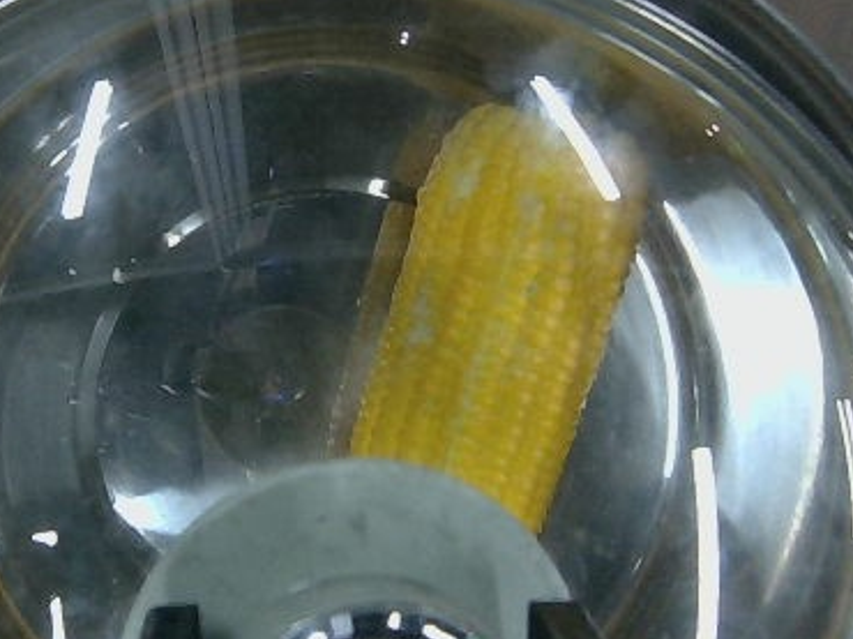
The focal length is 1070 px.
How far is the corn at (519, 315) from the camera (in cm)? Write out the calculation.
True span ≈ 4.9 cm
Opposite edges: (397, 278), (604, 342)
Span in pixels = √((604 - 397)² + (342 - 278)²) = 217 px
Distance = focal length × true span / span in pixels = 1070 × 4.9 / 217 = 24.2 cm
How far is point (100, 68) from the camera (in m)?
0.211
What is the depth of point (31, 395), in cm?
27.4
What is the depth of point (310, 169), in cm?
27.4
